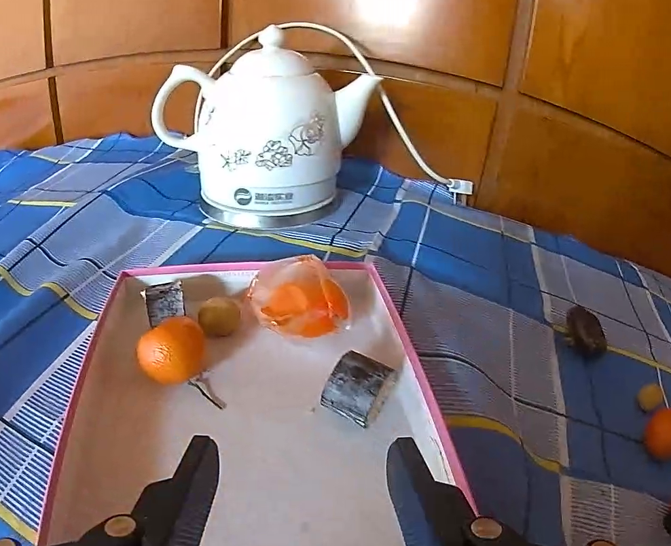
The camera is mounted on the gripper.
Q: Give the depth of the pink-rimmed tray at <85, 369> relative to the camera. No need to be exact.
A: The pink-rimmed tray at <85, 369> sits about 197 millimeters away.
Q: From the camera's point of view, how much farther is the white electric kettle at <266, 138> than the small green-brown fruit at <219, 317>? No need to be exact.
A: About 100 millimeters further away.
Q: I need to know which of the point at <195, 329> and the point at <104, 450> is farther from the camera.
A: I think the point at <195, 329>.
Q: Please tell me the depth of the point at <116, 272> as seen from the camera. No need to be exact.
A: The point at <116, 272> sits about 327 millimeters away.
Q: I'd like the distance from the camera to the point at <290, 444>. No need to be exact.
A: The camera is 206 millimeters from the point at <290, 444>.
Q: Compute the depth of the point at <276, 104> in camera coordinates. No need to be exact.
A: Maybe 358 millimeters.
